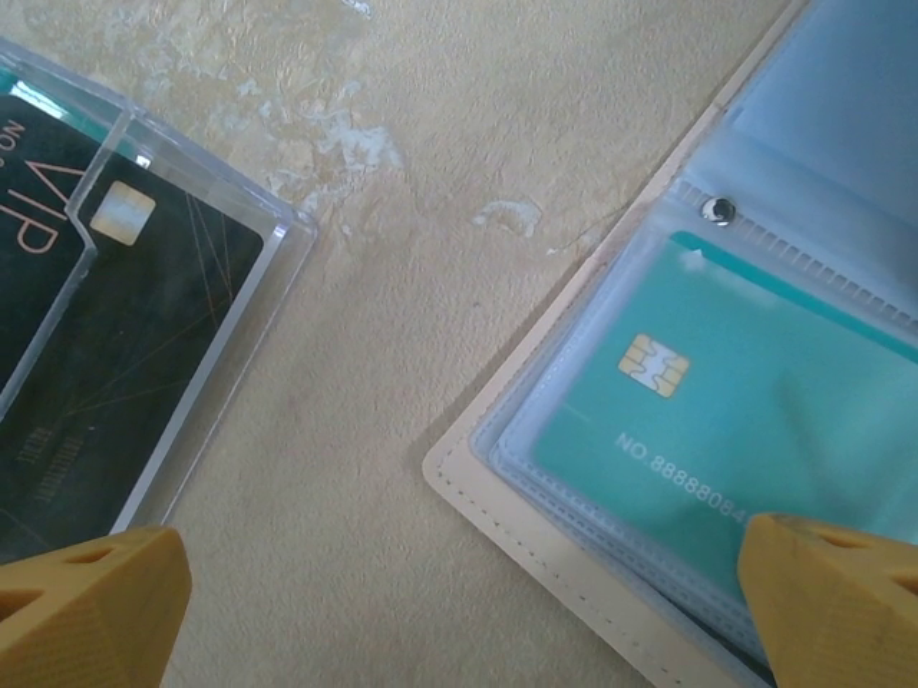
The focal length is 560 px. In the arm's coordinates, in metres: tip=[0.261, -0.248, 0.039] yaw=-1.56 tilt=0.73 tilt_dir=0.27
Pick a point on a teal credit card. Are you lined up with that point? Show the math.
Teal credit card: pixel (717, 416)
Spot straight below the gripper: (483, 531)
Offset right in the picture ≈ 0.047 m
Offset up in the picture ≈ 0.022 m
Picture right, in the arm's axes = (cos(yaw), sin(yaw)) = (cos(-1.56), sin(-1.56)) = (0.011, -1.000)
Picture up, in the arm's axes = (-sin(yaw), cos(yaw)) = (1.000, 0.011)
Move = offset right × picture right + offset up × picture up = 0.047 × (0.011, -1.000) + 0.022 × (1.000, 0.011) = (0.023, -0.047) m
New position = tip + move = (0.261, -0.248) + (0.023, -0.047) = (0.284, -0.295) m
Distance to move = √(0.023² + (-0.047)²) = 0.052 m
Lined up (within 0.02 m)? 0.052 ≥ 0.02, so no
